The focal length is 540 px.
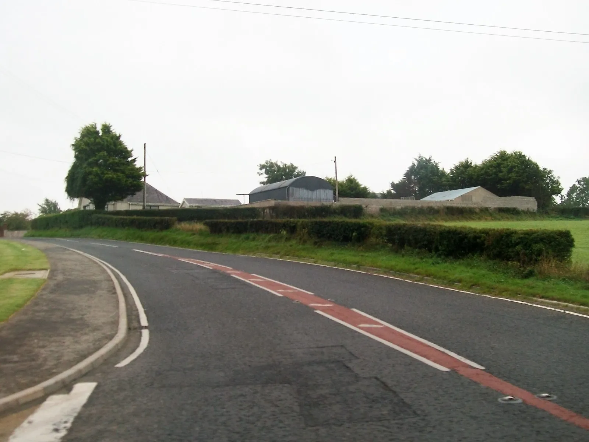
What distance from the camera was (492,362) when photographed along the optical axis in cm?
718

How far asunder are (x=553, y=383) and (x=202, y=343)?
5.10 m

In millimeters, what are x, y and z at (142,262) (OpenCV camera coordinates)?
(-6658, 1832, 23469)

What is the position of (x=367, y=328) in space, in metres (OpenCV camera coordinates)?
(1.31, 1.91, 9.53)

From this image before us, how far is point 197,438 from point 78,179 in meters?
57.5

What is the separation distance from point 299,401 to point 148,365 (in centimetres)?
263

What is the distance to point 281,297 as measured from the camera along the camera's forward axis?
1320 cm

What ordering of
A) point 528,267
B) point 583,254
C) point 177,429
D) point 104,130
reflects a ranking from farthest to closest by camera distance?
point 104,130, point 583,254, point 528,267, point 177,429

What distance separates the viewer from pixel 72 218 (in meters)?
57.2

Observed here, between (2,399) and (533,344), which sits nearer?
(2,399)

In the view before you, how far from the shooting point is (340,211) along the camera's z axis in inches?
1617

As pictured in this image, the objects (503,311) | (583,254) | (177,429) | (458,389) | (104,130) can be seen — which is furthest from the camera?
(104,130)

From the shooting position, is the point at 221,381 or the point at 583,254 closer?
the point at 221,381

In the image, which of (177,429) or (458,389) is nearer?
(177,429)

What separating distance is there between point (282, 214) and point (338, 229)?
13.5 meters

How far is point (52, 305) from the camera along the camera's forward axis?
40.0ft

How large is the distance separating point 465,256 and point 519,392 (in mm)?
12380

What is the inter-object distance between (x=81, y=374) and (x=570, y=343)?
283 inches

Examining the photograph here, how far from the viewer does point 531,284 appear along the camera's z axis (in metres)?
13.7

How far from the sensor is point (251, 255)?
2836 centimetres

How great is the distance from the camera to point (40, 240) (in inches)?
1774

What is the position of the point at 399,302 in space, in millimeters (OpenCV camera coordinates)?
(2417, 1877, 12266)

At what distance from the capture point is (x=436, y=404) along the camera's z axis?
5566mm
